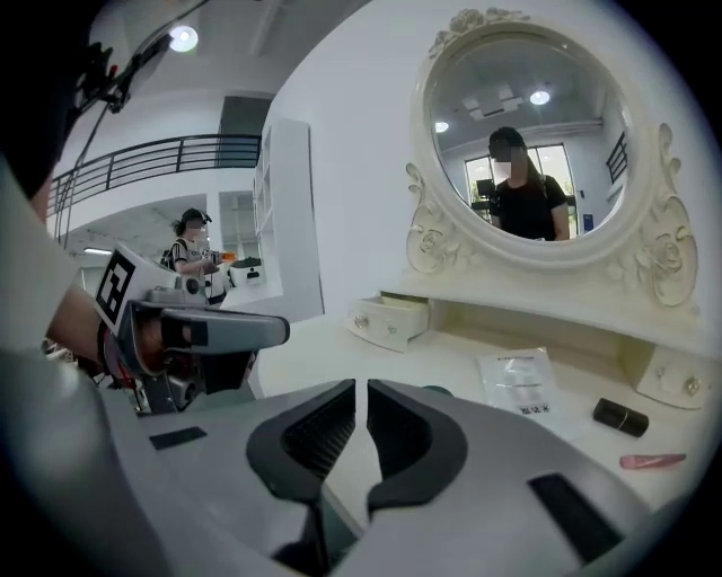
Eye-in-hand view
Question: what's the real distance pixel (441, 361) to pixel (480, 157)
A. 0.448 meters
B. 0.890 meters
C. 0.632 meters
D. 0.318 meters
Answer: A. 0.448 meters

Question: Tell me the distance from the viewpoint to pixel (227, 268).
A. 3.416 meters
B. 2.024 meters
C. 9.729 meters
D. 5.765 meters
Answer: B. 2.024 meters

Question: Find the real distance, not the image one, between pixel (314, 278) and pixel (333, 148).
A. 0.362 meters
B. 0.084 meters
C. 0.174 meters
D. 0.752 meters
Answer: D. 0.752 meters

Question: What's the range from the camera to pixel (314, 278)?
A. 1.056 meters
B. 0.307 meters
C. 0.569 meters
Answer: A. 1.056 meters

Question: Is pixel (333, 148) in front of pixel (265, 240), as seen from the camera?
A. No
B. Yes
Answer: B. Yes

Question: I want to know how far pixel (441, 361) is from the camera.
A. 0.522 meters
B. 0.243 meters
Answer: B. 0.243 meters

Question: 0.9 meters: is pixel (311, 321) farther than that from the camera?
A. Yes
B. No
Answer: B. No

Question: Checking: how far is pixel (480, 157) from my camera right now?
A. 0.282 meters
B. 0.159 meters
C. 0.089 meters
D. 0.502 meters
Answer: A. 0.282 meters

